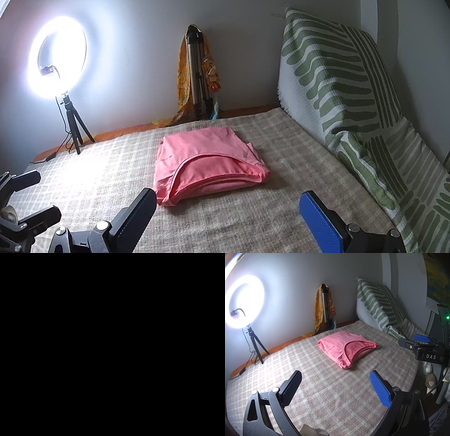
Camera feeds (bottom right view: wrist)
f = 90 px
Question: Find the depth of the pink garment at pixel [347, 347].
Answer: It's roughly 38.0cm from the lens.

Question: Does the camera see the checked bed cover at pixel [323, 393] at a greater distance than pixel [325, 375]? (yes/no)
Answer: No.

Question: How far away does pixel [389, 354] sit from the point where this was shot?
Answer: 37.1cm or so.

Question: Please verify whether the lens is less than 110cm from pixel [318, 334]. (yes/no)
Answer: Yes.

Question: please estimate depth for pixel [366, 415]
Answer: Roughly 16.9cm from the viewpoint.

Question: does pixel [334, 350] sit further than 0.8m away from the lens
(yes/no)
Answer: No.

